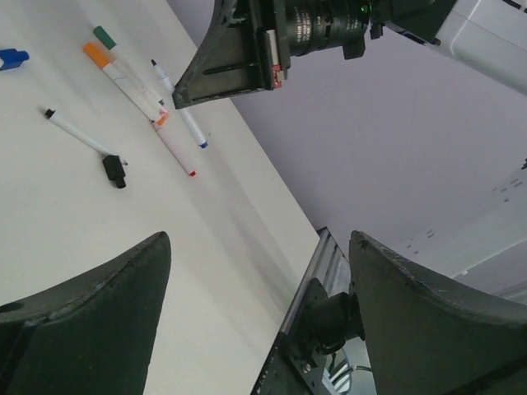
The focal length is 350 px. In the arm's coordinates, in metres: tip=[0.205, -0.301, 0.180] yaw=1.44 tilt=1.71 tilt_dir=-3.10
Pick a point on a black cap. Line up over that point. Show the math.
Black cap: pixel (111, 160)
Spot straight below the gripper: (40, 368)
Gap right in the image ≈ -0.033 m, after correcting for the viewing angle (in raw pixels, the point is right of the landing spot)
Gap up in the image ≈ 0.187 m
Image right, in the arm's axes = (cos(yaw), sin(yaw)) = (cos(1.44), sin(1.44)) = (0.130, 0.991)
Image up, in the arm's axes = (-sin(yaw), cos(yaw)) = (-0.991, 0.130)
Move = gap right × image right + gap up × image up = -0.033 × (0.130, 0.991) + 0.187 × (-0.991, 0.130) = (-0.190, -0.008) m
New position = tip + move = (0.205, -0.301) + (-0.190, -0.008) = (0.015, -0.309) m
Length of the move = √((-0.190)² + (-0.008)²) = 0.190 m
Lined up before the move (within 0.02 m)? 0.190 ≥ 0.02, so no
